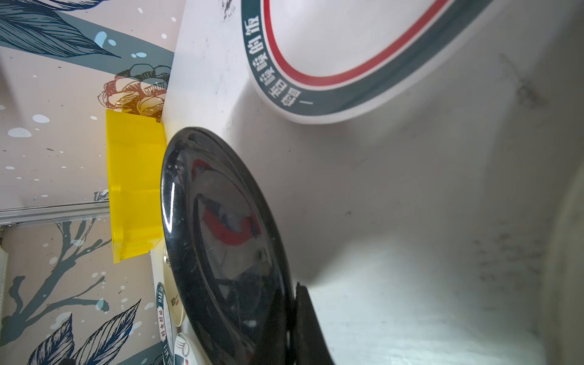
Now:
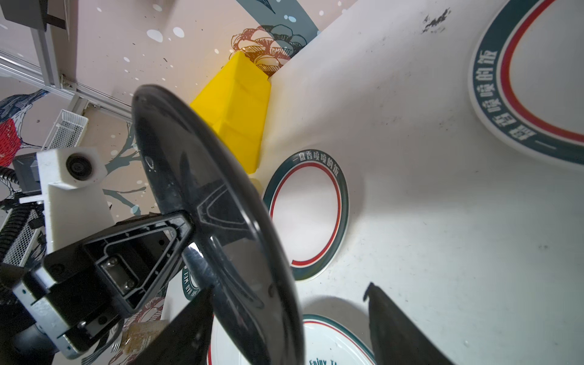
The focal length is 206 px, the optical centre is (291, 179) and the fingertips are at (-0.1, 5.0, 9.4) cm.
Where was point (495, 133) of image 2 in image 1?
[274, 109]
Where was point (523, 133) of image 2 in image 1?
[292, 96]
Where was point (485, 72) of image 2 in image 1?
[255, 43]
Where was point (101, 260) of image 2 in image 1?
out of view
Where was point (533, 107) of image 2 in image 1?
[295, 63]
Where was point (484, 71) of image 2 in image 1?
[254, 41]
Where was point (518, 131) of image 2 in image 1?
[288, 96]
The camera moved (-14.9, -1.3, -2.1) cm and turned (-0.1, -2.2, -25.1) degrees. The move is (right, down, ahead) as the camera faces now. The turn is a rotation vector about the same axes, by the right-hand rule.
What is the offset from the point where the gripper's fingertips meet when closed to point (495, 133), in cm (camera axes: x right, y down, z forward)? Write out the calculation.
Match in image 1: (274, 109)
Lens distortion: small
Corrected for the turn = (274, 109) rotated by (0.1, 2.2, 25.1) degrees = (313, 110)
Disparity in x = 313 - 495 = -182 px
Pixels from centre = 313 - 291 = 22 px
Depth = (focal length × move right - pixels from centre × move ahead) / disparity = (206 × (-14.9) - 22 × (-2.1)) / (-182) = (-3069.4 - (-46.2)) / (-182) = -3023.2 / (-182) = 16.6 cm
Right of the camera ≈ 16.6 cm
Down from the camera ≈ -3.5 cm
From the fingertips = (right, down, depth) - fingertips = (16.6, -3.5, 16.6) - (-0.1, 5.0, 9.4) = (16.7, -8.5, 7.2) cm
Between the fingers? no
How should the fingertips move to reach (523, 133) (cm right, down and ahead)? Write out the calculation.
Match in image 1: (292, 96)
Lens distortion: small
Corrected for the turn = (292, 96) rotated by (0.1, 2.2, 25.1) degrees = (335, 105)
Disparity in x = 335 - 523 = -188 px
Pixels from centre = 335 - 291 = 44 px
Depth = (focal length × move right - pixels from centre × move ahead) / disparity = (206 × (-14.9) - 44 × (-2.1)) / (-188) = (-3069.4 - (-92.4)) / (-188) = -2977 / (-188) = 15.8 cm
Right of the camera ≈ 18.0 cm
Down from the camera ≈ -3.4 cm
From the fingertips = (right, down, depth) - fingertips = (18.0, -3.4, 15.8) - (-0.1, 5.0, 9.4) = (18.1, -8.4, 6.4) cm
Between the fingers? no
